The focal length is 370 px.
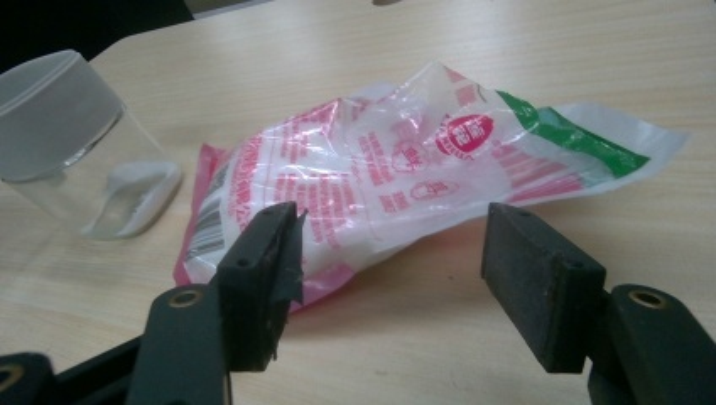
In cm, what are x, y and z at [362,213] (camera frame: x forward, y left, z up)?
(14.5, -0.2, -0.4)

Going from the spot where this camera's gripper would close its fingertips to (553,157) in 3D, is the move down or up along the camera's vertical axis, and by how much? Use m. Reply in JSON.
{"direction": "up", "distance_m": 0.025}

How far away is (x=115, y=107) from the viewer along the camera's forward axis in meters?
0.231

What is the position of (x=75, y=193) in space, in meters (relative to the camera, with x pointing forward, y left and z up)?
(0.226, 0.175, 0.006)

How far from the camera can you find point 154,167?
259mm

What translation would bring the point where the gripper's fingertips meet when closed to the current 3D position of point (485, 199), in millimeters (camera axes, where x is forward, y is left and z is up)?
(24, -39, 8)

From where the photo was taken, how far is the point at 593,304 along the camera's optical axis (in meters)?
0.069

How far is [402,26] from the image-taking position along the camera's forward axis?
0.357m

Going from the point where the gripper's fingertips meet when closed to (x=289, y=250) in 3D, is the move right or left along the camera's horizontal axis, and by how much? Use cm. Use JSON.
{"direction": "left", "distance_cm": 2.5}

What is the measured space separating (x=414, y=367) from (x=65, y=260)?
0.859 ft

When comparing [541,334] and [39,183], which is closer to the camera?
[541,334]

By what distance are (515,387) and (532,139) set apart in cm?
10.7

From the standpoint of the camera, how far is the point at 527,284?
8.0cm

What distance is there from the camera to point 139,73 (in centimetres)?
49.7

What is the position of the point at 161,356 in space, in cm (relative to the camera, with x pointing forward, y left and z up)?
(5.2, 2.8, -2.2)

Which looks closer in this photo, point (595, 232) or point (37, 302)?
point (595, 232)

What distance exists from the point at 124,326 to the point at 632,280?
25.1 centimetres

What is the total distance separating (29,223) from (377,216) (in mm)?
336

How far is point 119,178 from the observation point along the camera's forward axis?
23.7cm

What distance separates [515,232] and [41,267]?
1.066 feet

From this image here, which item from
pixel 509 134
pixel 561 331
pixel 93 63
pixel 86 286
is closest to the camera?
pixel 561 331

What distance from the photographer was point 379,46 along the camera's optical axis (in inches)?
13.48

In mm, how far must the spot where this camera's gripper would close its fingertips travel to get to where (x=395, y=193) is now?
50

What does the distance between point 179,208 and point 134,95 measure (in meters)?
0.270

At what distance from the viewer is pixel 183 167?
30.0 centimetres

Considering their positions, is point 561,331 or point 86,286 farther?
point 86,286

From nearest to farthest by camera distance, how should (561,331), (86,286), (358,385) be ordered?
(561,331) < (358,385) < (86,286)
